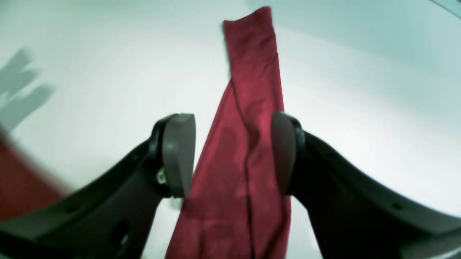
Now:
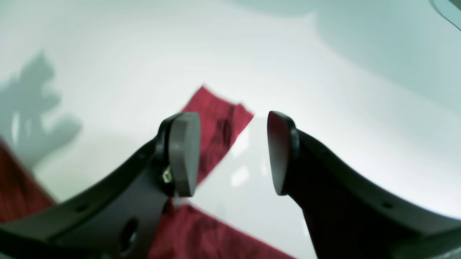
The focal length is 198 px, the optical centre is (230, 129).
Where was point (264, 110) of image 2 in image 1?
[178, 62]
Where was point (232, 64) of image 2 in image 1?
[152, 29]
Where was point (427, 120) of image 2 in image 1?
[308, 55]
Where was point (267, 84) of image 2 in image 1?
[181, 42]
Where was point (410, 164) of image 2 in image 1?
[293, 88]
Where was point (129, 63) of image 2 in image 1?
[63, 36]
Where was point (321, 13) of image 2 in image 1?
out of view
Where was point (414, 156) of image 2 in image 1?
[296, 82]
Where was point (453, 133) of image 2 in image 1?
[328, 62]
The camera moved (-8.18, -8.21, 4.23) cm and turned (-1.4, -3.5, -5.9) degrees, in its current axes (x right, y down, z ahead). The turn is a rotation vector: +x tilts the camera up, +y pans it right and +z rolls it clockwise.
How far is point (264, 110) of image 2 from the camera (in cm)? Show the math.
Match in image 1: (178, 62)
Lens distortion: small
Without the rotation = (178, 62) rotated by (1.4, 3.5, 5.9) degrees = (198, 53)
Parallax in x = 198 − 264 = -66 px
Pixels from centre = 198 − 230 = -32 px
Depth = (focal length × move right − pixels from centre × move ahead) ÷ parallax = (198 × (-8.18) − (-32) × 4.23) ÷ (-66) = (-1619.64 − (-135.36)) ÷ (-66) = -1484.28 ÷ (-66) = 22.5 cm
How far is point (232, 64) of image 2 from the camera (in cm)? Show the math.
Match in image 1: (152, 29)
Lens distortion: small
Without the rotation = (152, 29) rotated by (1.4, 3.5, 5.9) degrees = (175, 18)
Parallax in x = 175 − 232 = -57 px
Pixels from centre = 175 − 230 = -55 px
Depth = (focal length × move right − pixels from centre × move ahead) ÷ parallax = (198 × (-8.18) − (-55) × 4.23) ÷ (-57) = (-1619.64 − (-232.65)) ÷ (-57) = -1386.99 ÷ (-57) = 24.3 cm
